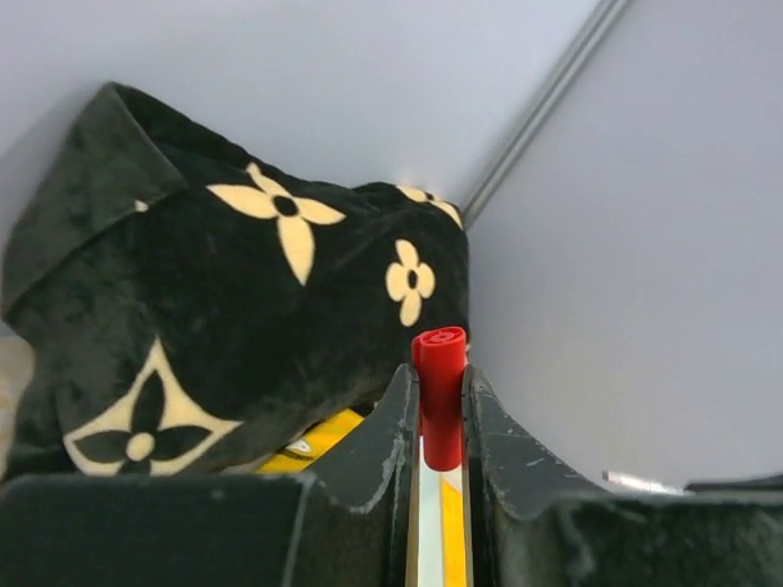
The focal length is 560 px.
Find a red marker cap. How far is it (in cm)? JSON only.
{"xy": [442, 385], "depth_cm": 13.7}
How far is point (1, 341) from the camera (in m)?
0.570
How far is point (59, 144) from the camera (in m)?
0.498
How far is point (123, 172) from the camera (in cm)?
46.2
